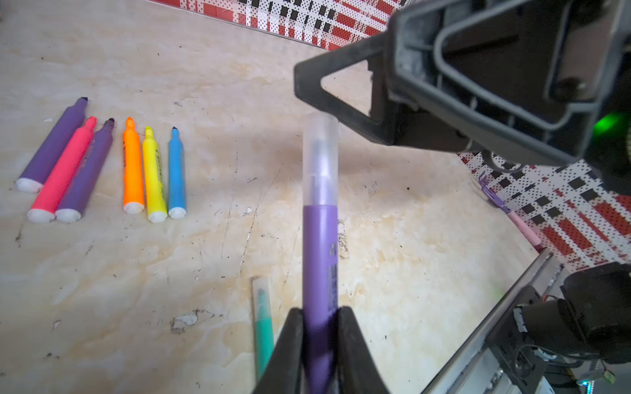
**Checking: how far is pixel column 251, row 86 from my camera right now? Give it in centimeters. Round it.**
The depth is 41 cm.

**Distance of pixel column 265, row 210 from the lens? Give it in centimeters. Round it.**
Maybe 28 cm.

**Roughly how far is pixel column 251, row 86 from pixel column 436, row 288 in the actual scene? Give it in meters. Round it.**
My estimate is 0.44 m.

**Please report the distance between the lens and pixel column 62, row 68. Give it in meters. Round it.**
I'd say 0.27 m.

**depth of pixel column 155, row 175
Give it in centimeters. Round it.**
Pixel column 155, row 175 sits about 23 cm away.

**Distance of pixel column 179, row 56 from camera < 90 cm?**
Yes

